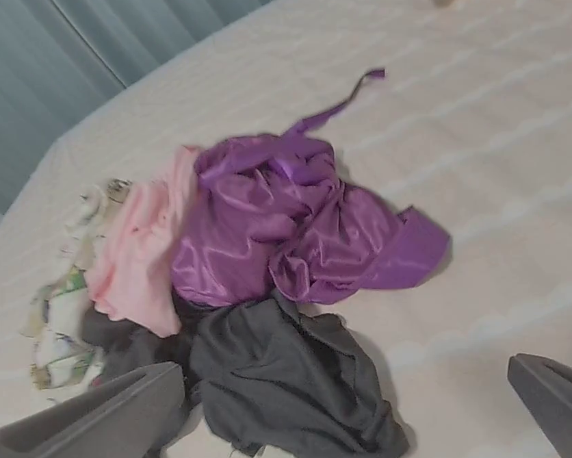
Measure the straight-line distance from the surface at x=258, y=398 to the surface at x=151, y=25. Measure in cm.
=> It comes to 164.5 centimetres.
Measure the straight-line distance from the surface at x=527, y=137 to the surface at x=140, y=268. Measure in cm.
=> It comes to 36.7 centimetres.
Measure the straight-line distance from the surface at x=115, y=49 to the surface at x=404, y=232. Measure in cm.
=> It comes to 173.6 centimetres.
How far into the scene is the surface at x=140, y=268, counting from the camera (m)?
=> I'd say 0.318 metres.
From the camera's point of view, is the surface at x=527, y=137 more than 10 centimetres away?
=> yep
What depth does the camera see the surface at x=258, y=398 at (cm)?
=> Approximately 24.1 centimetres.
